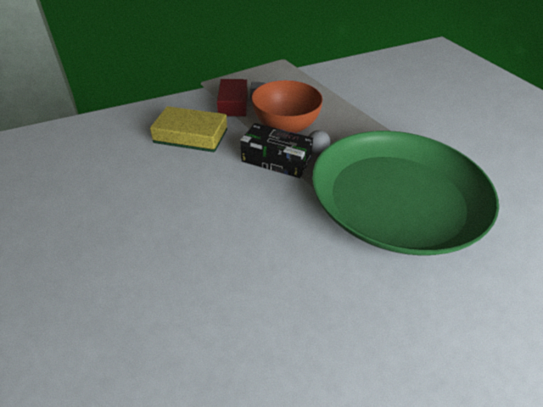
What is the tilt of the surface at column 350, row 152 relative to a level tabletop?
36 deg
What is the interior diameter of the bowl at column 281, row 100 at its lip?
11.9 cm
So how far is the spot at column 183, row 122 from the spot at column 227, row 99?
10.2 cm
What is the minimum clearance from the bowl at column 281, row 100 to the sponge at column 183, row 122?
5.0 cm
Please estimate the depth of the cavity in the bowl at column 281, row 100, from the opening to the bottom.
5.7 cm
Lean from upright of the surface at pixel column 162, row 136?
0 deg
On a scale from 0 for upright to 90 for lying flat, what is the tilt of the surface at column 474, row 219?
59 deg
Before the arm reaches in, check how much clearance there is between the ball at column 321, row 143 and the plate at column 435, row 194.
1.2 cm
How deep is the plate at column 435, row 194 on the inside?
3.0 cm
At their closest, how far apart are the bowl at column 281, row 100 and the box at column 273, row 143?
1.4 cm
